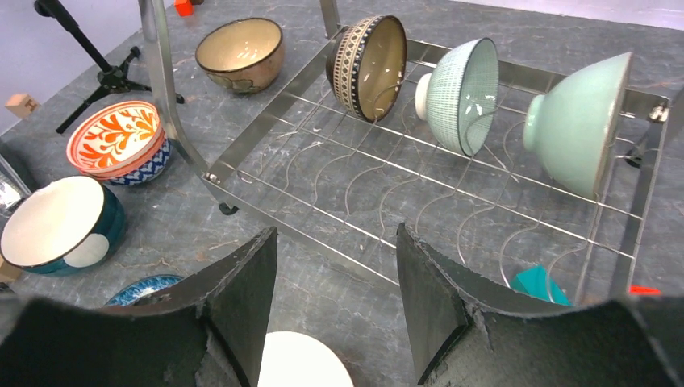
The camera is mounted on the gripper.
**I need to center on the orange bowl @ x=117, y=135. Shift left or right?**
left

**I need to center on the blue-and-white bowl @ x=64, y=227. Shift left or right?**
left

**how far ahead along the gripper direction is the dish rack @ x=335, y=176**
roughly 201 millimetres

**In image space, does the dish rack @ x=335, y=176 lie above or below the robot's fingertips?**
above

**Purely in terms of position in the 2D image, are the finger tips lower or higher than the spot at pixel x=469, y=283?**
higher

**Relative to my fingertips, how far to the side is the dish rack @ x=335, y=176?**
4 millimetres left

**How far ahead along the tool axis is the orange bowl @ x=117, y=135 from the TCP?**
roughly 273 millimetres

